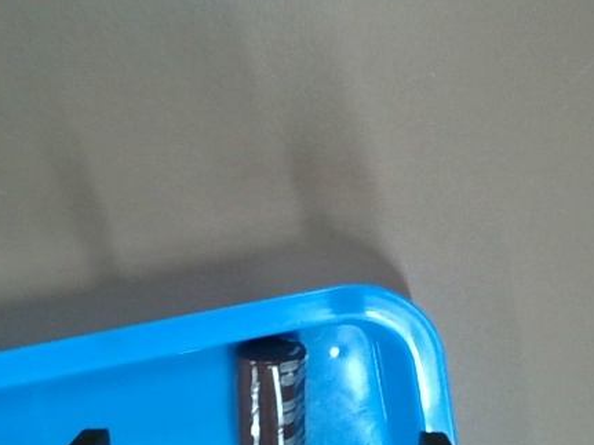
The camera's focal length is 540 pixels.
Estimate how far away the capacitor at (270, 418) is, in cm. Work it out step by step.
Physical size ≈ 2.7 cm
Opposite edges: (237, 418), (305, 418)
Size in pixels = 305 − 237 = 68 px
Depth = focal length × physical size / size in pixels = 540 × 2.7 / 68 = 21.4 cm
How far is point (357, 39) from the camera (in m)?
0.210
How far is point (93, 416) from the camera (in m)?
0.236
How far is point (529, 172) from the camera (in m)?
0.223
